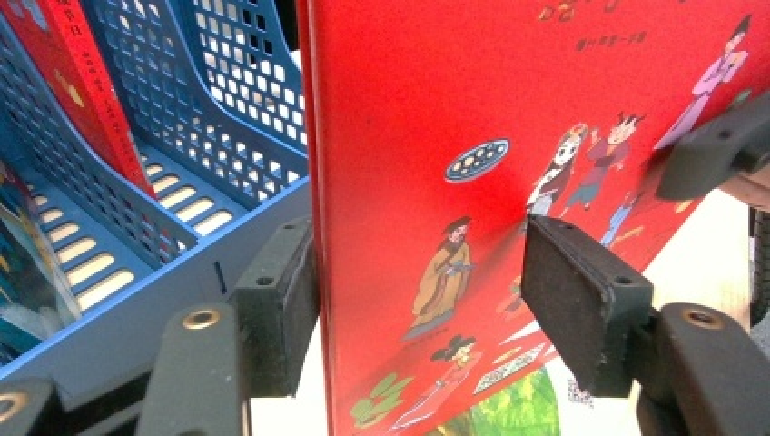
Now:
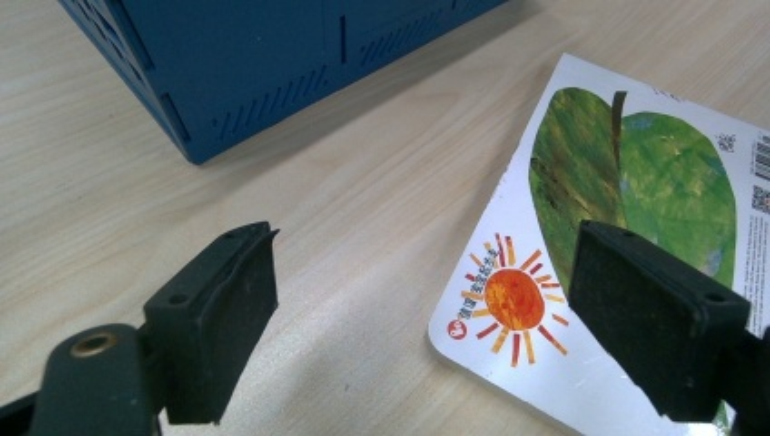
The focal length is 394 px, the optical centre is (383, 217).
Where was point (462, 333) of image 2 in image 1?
out of view
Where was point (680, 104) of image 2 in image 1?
hidden
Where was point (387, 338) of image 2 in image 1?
out of view
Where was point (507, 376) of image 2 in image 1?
out of view
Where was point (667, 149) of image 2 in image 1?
hidden
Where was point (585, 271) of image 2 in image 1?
on the gripper
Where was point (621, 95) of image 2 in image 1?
hidden
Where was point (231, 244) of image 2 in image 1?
on the gripper
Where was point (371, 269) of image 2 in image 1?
out of view
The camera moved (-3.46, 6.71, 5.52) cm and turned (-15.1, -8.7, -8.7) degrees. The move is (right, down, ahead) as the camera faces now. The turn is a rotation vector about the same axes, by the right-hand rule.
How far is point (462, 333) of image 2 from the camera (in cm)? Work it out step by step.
In image 1: out of view, so can't triangulate
Depth by eye ≈ 13.9 cm
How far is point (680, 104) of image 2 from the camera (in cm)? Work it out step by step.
In image 1: hidden, so can't triangulate
Depth by eye ≈ 20.1 cm
